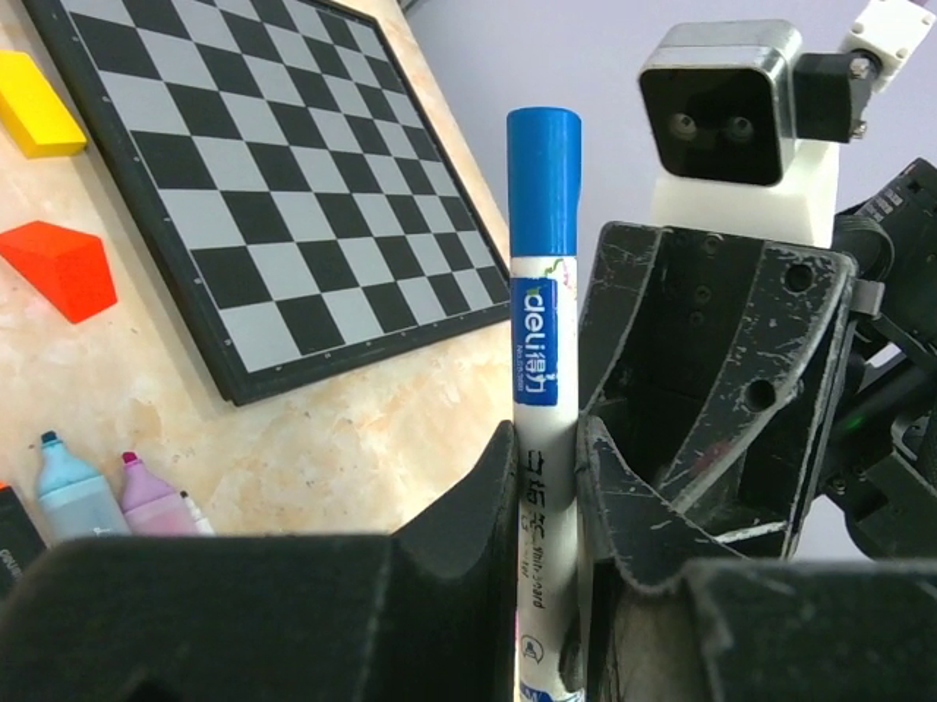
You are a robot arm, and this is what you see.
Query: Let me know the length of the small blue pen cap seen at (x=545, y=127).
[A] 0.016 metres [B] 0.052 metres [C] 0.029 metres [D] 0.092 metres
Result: C
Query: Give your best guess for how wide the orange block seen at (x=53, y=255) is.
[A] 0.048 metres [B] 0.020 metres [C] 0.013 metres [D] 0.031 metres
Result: D
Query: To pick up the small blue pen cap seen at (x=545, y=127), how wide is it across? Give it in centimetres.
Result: 1.5 centimetres.
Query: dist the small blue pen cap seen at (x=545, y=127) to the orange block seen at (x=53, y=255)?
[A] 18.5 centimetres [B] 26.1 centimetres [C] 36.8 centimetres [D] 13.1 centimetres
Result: B
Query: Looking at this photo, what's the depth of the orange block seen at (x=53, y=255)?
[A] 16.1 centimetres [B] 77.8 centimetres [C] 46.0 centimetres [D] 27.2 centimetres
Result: D
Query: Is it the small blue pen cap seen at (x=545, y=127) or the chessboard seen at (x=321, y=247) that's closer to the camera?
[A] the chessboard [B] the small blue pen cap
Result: B
